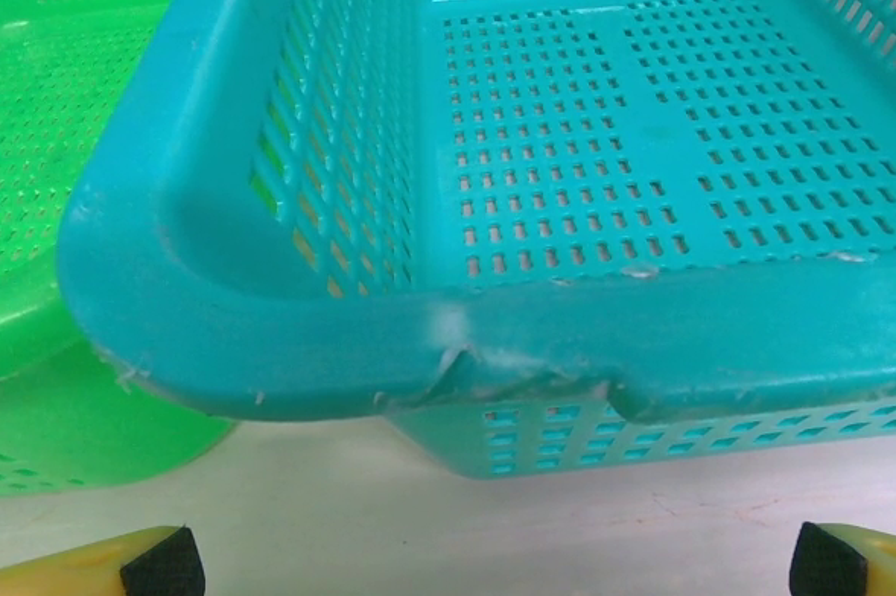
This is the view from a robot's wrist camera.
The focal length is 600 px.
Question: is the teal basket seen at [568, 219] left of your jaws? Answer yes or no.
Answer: no

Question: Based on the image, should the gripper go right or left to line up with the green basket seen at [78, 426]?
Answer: left

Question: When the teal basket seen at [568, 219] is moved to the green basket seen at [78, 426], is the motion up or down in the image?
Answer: down

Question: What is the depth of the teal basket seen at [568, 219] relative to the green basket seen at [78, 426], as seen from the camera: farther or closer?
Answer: farther

